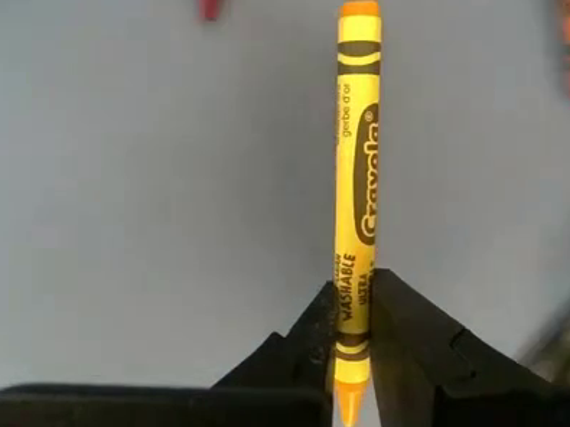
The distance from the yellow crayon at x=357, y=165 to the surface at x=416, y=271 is 5cm.
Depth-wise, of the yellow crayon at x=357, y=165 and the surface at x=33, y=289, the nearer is the yellow crayon at x=357, y=165.
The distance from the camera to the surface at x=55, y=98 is 11cm.
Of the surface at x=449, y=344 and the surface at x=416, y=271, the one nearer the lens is the surface at x=449, y=344.
